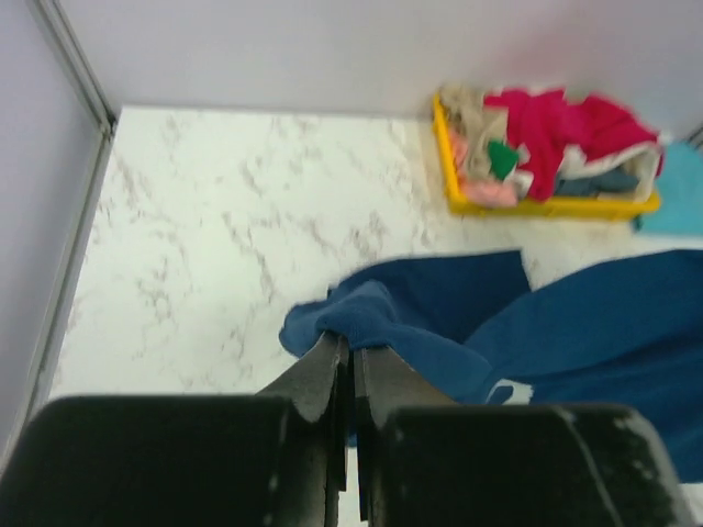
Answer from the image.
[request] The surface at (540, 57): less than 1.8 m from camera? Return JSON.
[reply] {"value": true}
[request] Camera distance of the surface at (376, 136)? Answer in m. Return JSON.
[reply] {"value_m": 0.798}
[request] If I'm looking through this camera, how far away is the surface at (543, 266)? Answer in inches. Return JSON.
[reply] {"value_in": 28.0}
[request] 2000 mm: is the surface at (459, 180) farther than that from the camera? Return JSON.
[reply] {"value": false}
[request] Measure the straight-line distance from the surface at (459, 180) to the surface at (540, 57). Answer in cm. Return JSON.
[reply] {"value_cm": 26.8}
